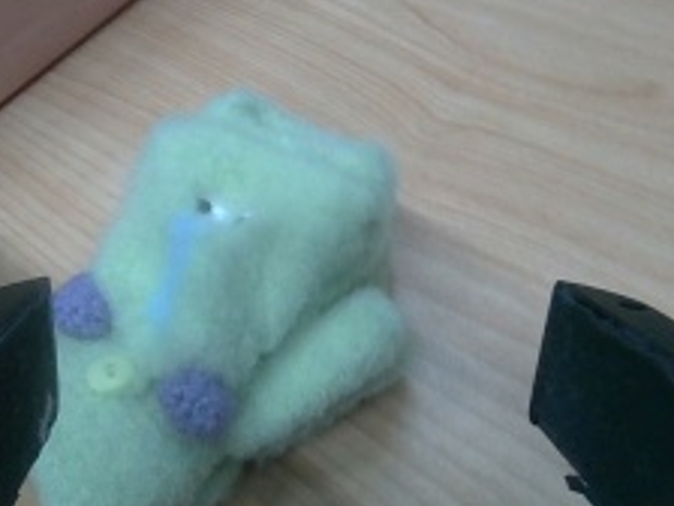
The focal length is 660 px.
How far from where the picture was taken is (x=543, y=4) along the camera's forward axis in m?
0.262

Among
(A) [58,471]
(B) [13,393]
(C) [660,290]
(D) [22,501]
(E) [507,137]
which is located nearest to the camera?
(B) [13,393]

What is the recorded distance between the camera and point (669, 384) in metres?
0.076

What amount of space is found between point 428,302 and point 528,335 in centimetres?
2.7

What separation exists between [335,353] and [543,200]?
0.293ft

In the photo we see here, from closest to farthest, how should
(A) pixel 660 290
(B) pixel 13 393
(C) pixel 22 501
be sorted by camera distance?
(B) pixel 13 393 < (C) pixel 22 501 < (A) pixel 660 290

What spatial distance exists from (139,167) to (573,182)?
0.423 feet

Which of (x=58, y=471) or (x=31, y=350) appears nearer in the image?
(x=31, y=350)

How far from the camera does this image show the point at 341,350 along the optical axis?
6.15 inches

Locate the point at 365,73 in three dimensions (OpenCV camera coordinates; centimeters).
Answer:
(0.9, -6.5, 24.8)

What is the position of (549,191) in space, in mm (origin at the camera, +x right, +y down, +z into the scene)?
(62, -18, 210)

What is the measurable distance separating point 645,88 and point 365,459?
15.4 cm

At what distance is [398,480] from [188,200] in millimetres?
86

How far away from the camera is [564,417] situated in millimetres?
95

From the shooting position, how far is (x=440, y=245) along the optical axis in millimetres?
201

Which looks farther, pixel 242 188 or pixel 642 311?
pixel 242 188

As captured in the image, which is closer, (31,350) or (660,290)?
(31,350)

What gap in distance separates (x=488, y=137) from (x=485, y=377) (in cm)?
8.6

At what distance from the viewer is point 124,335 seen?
0.150m

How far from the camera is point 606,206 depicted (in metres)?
0.206

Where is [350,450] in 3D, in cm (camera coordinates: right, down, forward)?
(0.3, 5.0, 16.6)

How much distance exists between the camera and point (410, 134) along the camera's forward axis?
228mm

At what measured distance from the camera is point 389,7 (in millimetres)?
269
